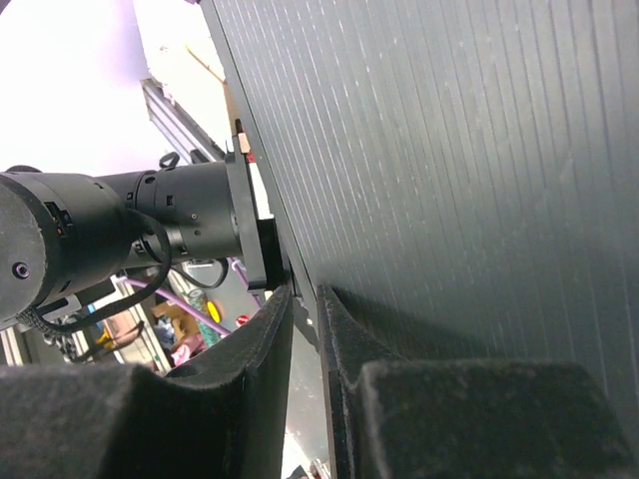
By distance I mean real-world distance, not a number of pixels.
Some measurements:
The straight-line distance between the spot at [98, 350] and the spot at [79, 178] is 2168 mm.
In this photo, of the spot at [294, 461] and the spot at [165, 236], the one closer to the camera is the spot at [165, 236].
Out of the spot at [43, 269] and the spot at [98, 350], the one further from the camera is the spot at [98, 350].
In camera coordinates, the spot at [335, 248] has a depth of 131 mm.
A straight line from the spot at [43, 269] to the spot at [335, 248] would be 107 mm long.
From the viewpoint of this photo, the spot at [79, 178] is 181 mm away.
The spot at [389, 114] lies at roughly 90 mm from the camera.
Measured in 3D, the distance from the spot at [389, 114] to the spot at [165, 236] is 155 mm.
